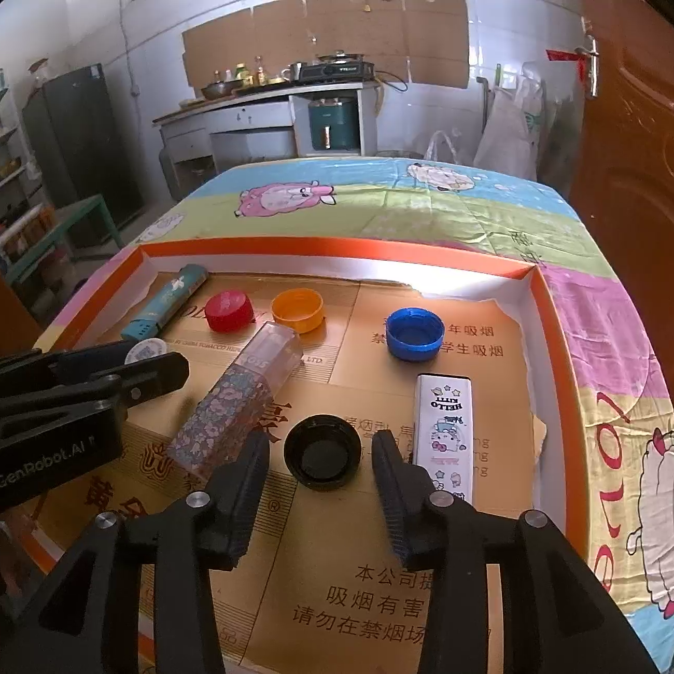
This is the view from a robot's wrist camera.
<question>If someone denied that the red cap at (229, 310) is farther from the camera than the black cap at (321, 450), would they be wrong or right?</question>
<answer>Wrong</answer>
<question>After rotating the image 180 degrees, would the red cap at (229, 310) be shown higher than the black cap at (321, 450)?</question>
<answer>No</answer>
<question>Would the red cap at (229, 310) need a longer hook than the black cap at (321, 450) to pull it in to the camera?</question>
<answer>Yes</answer>
